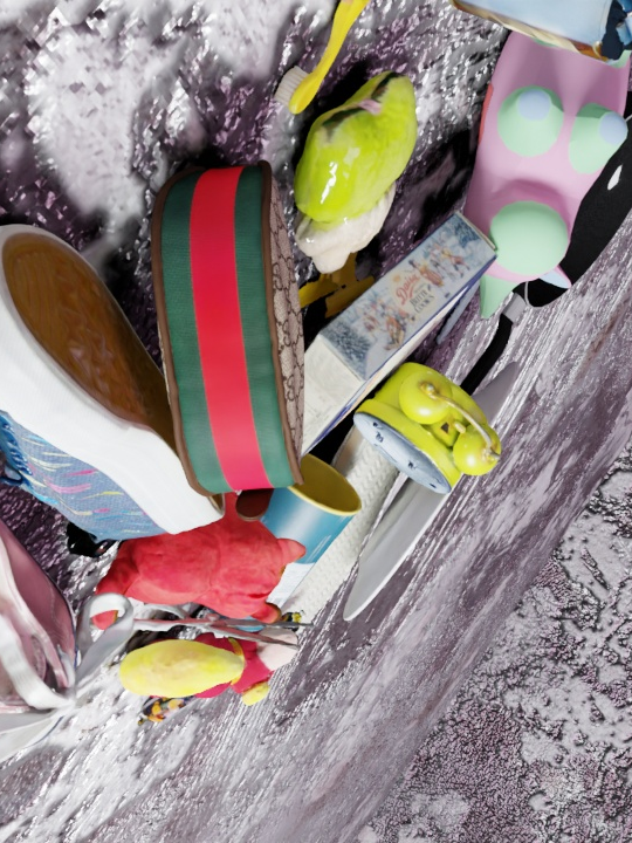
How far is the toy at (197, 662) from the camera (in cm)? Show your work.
Opposite edges: (120, 666), (290, 660)
Actual span across the line of sight ≈ 12.4 cm
Span in pixels = √((290 - 120)² + (666 - 660)²) = 170 px
Focal length ≈ 1070 px
Distance from the camera = focal length · actual span / span in pixels = 1070 · 12.4 / 170 = 78.0 cm
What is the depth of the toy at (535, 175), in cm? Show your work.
Opposite edges: (539, 41), (484, 318)
Actual span across the line of sight ≈ 19.3 cm
Span in pixels = √((539 - 484)² + (318 - 41)²) = 282 px
Distance from the camera = focal length · actual span / span in pixels = 1070 · 19.3 / 282 = 73.2 cm
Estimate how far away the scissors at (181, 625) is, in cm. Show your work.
Opposite edges: (80, 613), (299, 631)
Actual span across the line of sight ≈ 14.0 cm
Span in pixels = √((299 - 80)² + (631 - 613)²) = 220 px
Distance from the camera = focal length · actual span / span in pixels = 1070 · 14.0 / 220 = 68.1 cm
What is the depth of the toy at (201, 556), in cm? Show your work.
Opposite edges: (97, 583), (281, 615)
Actual span across the line of sight ≈ 11.3 cm
Span in pixels = √((281 - 97)² + (615 - 583)²) = 187 px
Distance from the camera = focal length · actual span / span in pixels = 1070 · 11.3 / 187 = 64.7 cm
